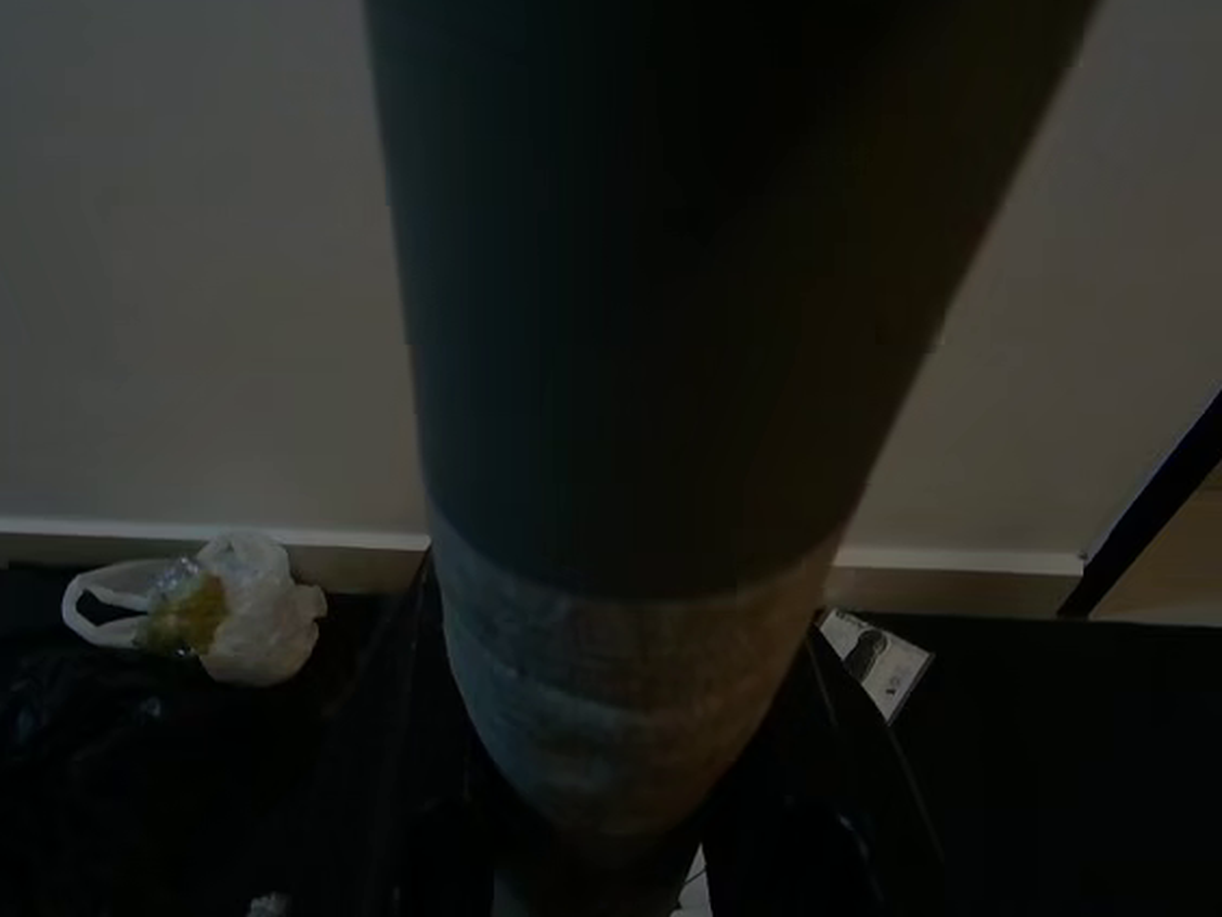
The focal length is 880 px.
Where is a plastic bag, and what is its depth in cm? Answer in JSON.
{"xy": [228, 605], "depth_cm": 76.3}
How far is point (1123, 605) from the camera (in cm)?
78.4
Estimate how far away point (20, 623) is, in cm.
85.2
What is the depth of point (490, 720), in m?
0.063
